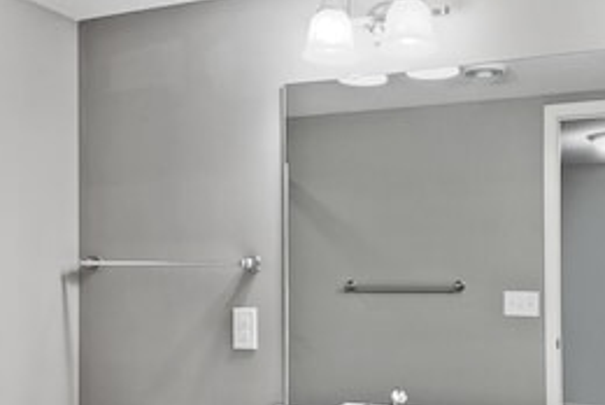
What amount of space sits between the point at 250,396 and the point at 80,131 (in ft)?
3.75

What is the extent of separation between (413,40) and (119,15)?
1.14m

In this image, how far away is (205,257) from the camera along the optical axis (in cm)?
239

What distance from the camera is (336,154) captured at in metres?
2.21

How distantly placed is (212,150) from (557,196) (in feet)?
3.66

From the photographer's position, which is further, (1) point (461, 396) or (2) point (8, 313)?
(2) point (8, 313)

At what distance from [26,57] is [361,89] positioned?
114 cm

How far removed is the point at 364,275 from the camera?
213 cm

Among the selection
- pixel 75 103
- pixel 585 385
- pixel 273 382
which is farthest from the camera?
pixel 75 103

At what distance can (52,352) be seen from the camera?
2482 mm

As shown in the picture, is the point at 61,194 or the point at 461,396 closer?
the point at 461,396

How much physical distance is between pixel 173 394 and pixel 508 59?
1506mm

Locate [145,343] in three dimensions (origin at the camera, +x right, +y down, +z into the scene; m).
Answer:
(-0.53, 0.49, 2.46)

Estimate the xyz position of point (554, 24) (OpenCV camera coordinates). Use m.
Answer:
(0.69, -0.48, 1.95)

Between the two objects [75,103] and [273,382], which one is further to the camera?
[75,103]

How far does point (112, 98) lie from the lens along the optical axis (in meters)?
2.60

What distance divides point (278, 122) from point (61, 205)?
2.81 feet

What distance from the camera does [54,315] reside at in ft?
8.23

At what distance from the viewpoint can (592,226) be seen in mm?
1817

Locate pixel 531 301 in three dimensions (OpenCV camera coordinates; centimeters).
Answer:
(64, 28, 191)

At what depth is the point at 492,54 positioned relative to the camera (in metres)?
2.02

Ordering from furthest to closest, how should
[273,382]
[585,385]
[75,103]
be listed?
[75,103] → [273,382] → [585,385]

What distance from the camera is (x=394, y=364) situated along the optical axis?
2.06 meters
